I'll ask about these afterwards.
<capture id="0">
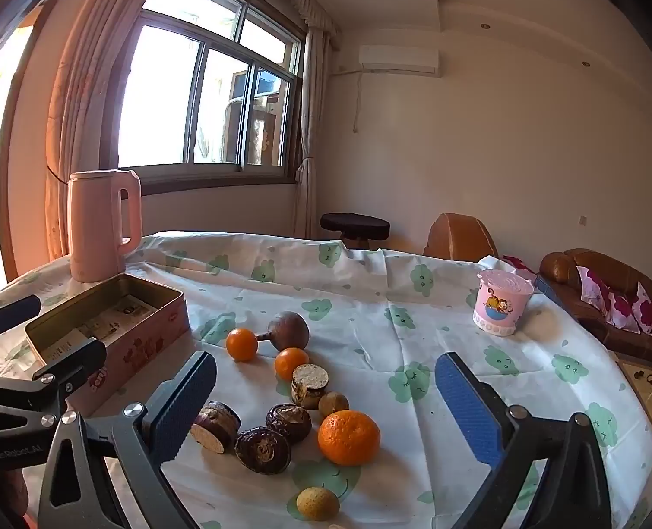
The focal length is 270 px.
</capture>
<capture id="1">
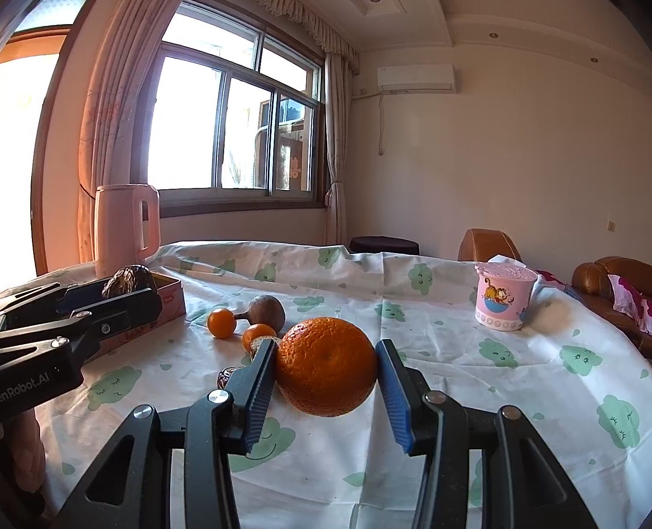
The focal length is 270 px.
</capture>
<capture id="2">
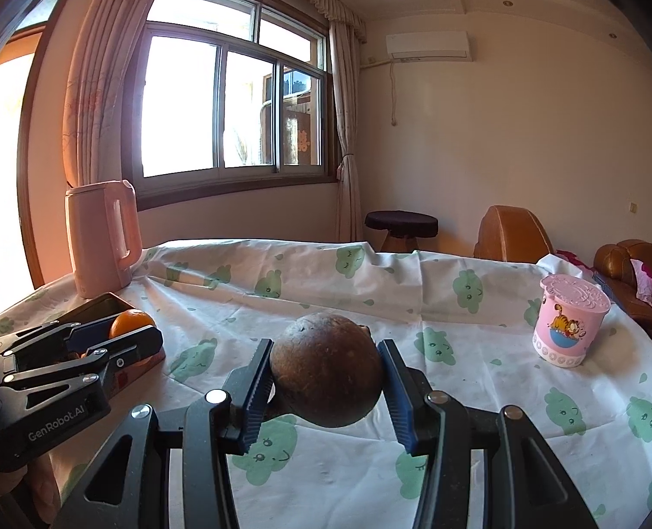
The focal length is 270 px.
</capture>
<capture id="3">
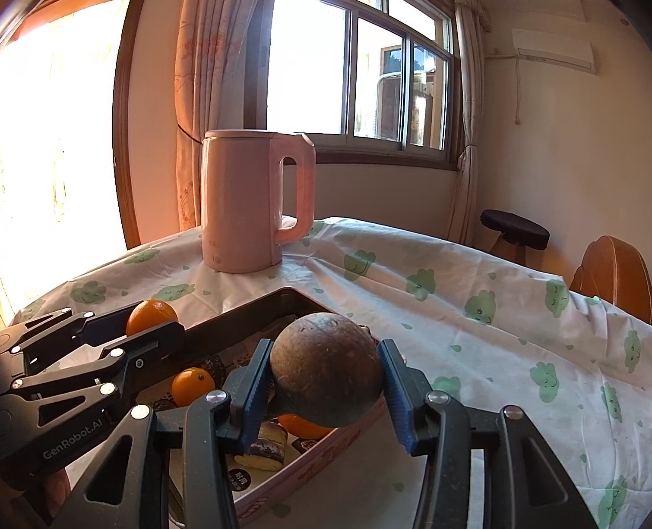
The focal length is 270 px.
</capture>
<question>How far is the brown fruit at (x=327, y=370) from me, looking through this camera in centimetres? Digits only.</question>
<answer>8.5</answer>
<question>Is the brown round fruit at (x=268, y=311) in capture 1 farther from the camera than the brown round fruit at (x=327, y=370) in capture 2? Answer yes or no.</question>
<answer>Yes.</answer>
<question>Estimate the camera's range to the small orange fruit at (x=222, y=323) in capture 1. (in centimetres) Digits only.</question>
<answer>27.9</answer>
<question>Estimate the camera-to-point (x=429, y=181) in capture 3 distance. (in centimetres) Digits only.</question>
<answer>183.1</answer>
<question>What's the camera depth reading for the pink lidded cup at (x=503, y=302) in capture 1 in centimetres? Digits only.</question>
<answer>30.6</answer>
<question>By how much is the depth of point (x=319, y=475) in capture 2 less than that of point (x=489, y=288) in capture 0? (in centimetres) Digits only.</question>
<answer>21.8</answer>
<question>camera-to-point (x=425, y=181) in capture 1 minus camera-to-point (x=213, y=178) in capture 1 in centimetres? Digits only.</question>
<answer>79.0</answer>
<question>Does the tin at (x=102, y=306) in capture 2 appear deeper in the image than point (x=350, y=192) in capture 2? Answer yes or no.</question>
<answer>No.</answer>
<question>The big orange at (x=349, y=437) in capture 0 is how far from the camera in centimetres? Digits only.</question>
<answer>15.3</answer>
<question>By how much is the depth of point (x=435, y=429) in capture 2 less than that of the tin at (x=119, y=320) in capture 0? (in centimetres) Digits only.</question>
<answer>21.9</answer>
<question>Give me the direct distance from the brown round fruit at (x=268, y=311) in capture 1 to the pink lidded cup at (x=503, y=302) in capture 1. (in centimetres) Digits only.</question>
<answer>31.2</answer>
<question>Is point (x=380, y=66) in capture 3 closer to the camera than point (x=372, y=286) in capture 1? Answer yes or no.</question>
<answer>No.</answer>
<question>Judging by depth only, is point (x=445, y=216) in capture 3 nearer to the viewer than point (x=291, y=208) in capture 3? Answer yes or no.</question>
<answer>No.</answer>
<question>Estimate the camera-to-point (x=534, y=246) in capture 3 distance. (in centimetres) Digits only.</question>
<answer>146.7</answer>
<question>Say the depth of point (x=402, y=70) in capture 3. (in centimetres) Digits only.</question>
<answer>141.1</answer>
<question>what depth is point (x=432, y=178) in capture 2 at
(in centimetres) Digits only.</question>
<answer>216.1</answer>
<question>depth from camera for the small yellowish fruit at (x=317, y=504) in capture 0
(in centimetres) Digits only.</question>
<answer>11.0</answer>
